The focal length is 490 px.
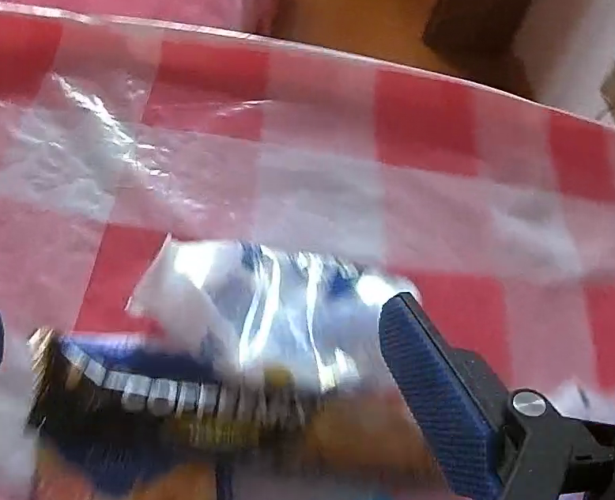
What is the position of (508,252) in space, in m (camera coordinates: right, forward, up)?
(0.096, 0.216, -0.004)

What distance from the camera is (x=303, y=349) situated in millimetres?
145

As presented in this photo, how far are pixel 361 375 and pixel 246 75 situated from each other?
158 millimetres

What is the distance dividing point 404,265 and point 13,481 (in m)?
0.17

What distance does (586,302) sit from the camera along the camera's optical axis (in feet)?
0.70

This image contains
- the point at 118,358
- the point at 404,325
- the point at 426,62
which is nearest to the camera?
the point at 404,325

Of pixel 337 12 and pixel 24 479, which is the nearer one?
pixel 24 479

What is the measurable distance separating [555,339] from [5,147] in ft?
0.86

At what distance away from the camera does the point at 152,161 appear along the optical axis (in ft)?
0.64

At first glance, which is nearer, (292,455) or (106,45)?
(292,455)

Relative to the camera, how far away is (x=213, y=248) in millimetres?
160

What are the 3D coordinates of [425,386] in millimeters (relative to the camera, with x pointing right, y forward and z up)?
(25, 97, -29)

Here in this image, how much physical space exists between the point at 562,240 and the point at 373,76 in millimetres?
132

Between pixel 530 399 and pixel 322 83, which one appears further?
pixel 322 83

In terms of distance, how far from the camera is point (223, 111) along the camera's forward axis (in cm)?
21.9

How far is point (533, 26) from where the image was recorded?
4.044ft

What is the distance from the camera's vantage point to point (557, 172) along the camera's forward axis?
0.25 metres

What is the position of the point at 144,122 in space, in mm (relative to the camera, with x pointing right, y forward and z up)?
(-73, 205, 57)

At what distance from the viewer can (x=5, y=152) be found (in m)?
0.18

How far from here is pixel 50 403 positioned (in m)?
0.12

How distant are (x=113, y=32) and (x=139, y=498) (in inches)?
8.54

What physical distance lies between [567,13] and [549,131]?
1123 millimetres

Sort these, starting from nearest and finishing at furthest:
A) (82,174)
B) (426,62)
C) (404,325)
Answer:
(404,325) → (82,174) → (426,62)
